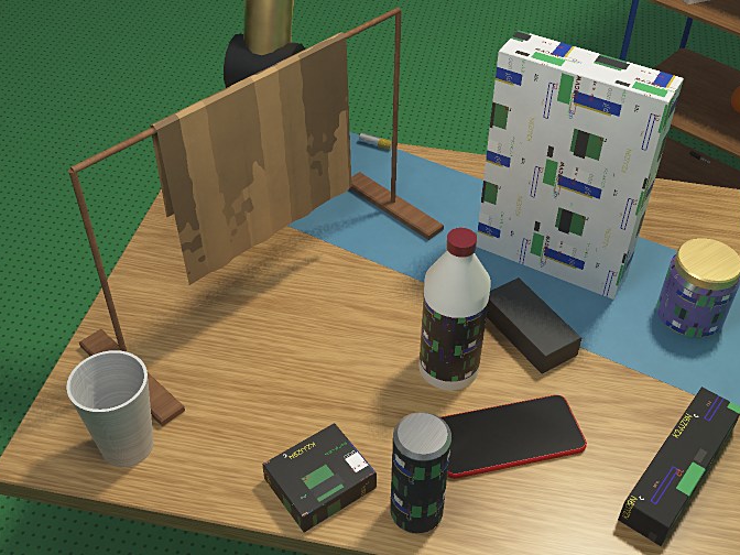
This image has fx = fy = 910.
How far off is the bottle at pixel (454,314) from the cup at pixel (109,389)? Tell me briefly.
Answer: ~36.4 centimetres
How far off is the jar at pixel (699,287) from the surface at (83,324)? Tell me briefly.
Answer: ~72.1 centimetres
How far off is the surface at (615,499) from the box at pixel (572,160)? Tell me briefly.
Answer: ~37.5 centimetres
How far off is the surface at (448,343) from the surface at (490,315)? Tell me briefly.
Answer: ~14.0 centimetres
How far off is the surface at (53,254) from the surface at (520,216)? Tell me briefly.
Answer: ~133.1 centimetres
